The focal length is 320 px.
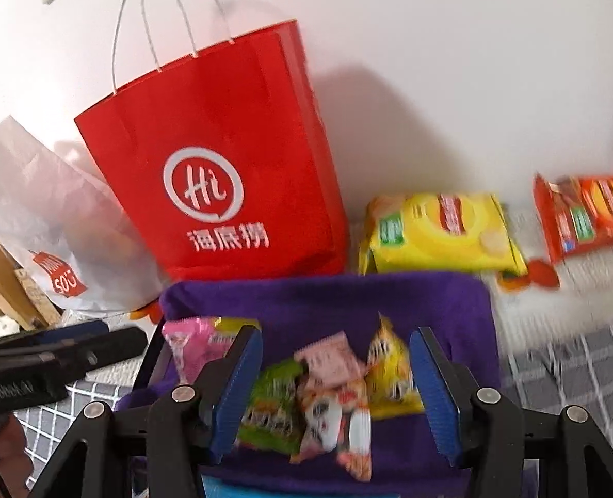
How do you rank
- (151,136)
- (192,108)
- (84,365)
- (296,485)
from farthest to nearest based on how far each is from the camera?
(151,136)
(192,108)
(296,485)
(84,365)

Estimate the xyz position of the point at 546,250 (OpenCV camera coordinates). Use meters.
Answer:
(0.298, 0.001, 0.316)

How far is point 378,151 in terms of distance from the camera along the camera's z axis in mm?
380

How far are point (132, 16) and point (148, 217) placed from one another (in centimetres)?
26.4

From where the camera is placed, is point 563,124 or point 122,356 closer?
point 122,356

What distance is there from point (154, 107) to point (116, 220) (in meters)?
0.193

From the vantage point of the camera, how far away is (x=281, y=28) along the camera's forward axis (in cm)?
18.9

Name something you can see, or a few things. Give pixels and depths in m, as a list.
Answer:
- yellow packet (388, 375): 0.224 m
- orange-red chip bag (587, 215): 0.279 m
- yellow chip bag (437, 230): 0.324 m
- smooth red paper bag (226, 169): 0.269 m
- small pale-pink sachet (330, 357): 0.259 m

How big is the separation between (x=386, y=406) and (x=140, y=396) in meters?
0.244

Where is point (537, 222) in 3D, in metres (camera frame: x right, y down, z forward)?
(0.314, -0.038, 0.352)

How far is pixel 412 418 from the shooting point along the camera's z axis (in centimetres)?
22.5

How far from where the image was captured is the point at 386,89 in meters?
0.329

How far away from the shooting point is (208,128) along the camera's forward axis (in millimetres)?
240

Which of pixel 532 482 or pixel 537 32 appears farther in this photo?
pixel 537 32

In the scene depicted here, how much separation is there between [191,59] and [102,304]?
0.356 metres

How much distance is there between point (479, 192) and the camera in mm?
391

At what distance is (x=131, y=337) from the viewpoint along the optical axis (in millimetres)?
148

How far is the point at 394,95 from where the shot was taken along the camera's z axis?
331 millimetres
